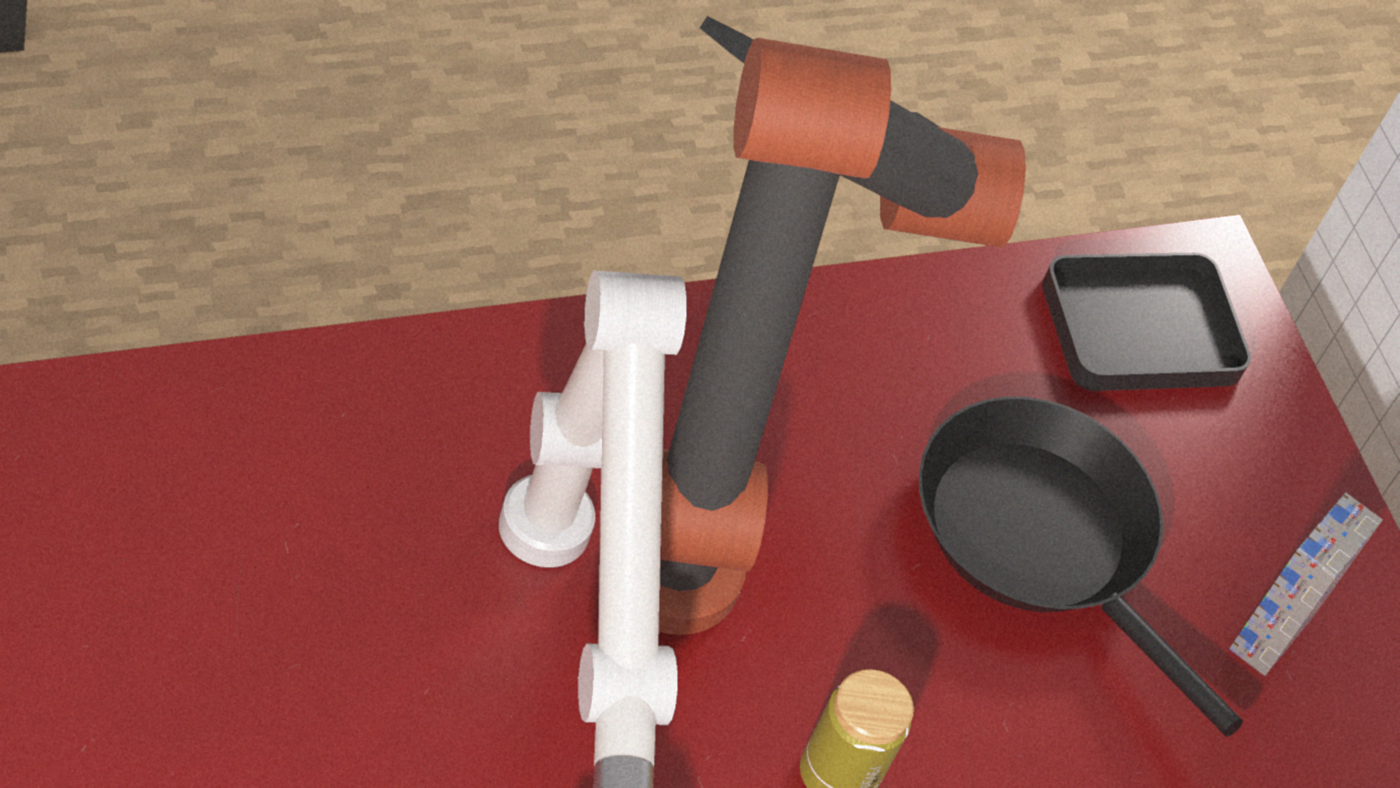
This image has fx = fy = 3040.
shallower of the tray seen at (1145, 321) and the jar seen at (858, 732): jar
farther target (the pan seen at (1052, 520), pixel (1024, 236)): pixel (1024, 236)
the box seen at (1305, 583) observed depth (cm): 274
farther target (pixel (376, 287), pixel (1092, 349)): pixel (376, 287)
further back: pixel (852, 162) or pixel (1323, 702): pixel (1323, 702)
pixel (316, 631) range from camera (cm): 265
pixel (965, 134) camera distance (cm): 266
